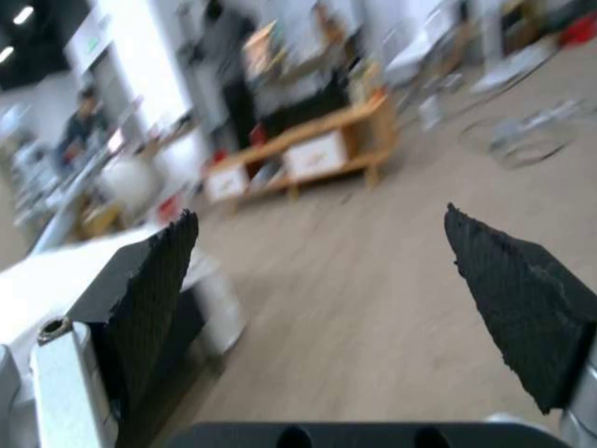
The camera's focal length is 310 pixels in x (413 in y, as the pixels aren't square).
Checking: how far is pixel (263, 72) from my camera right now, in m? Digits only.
3.72

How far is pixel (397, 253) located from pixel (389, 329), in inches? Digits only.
15

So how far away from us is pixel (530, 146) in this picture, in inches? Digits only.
64

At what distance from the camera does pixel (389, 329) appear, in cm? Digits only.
106

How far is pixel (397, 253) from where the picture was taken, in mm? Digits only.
1388

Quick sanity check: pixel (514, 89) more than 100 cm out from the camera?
yes

